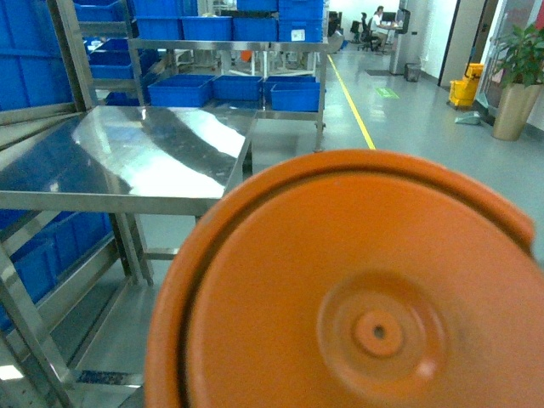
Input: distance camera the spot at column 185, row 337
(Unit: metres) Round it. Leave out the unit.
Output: 0.09
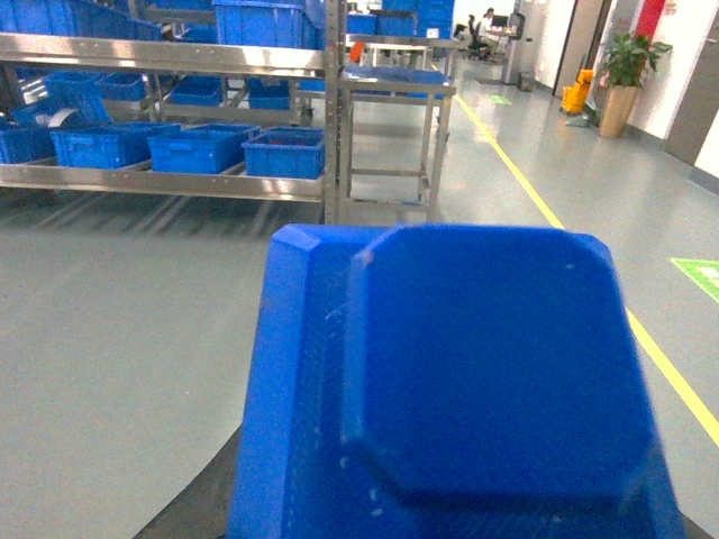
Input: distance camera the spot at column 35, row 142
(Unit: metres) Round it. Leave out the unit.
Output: 2.18
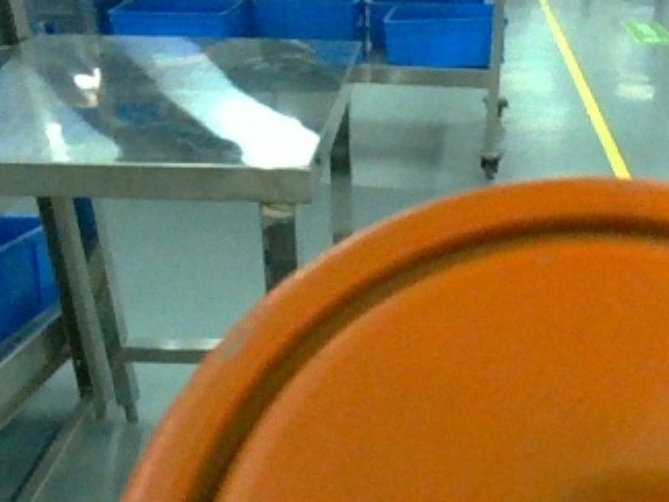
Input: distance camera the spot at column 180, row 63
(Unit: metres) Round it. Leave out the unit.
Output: 1.29
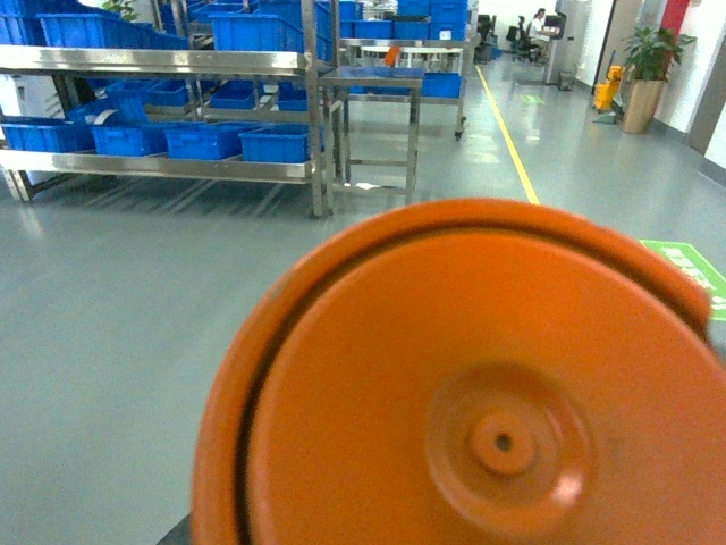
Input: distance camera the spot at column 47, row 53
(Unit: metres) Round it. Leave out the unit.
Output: 2.27
